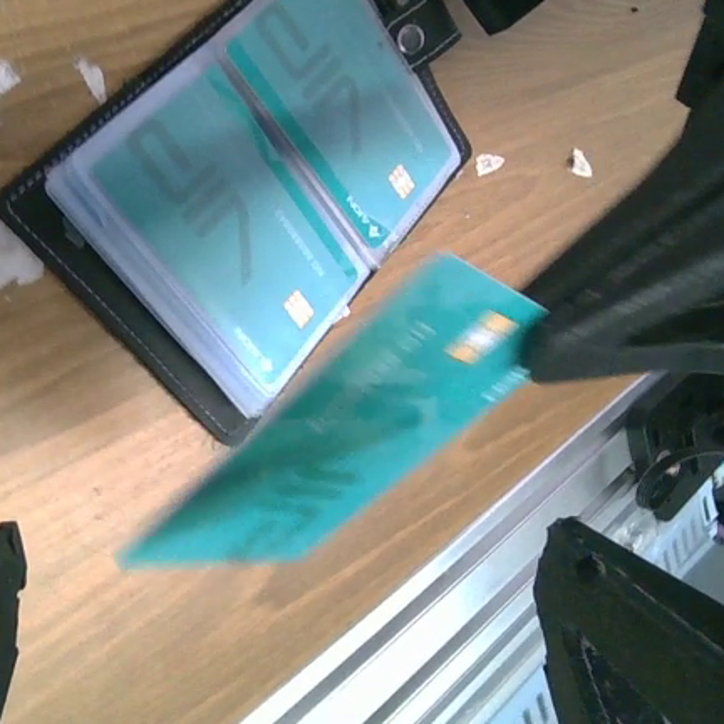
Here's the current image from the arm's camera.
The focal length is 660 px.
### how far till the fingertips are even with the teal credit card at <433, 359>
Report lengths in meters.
0.030 m

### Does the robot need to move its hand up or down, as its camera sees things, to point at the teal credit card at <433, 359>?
up

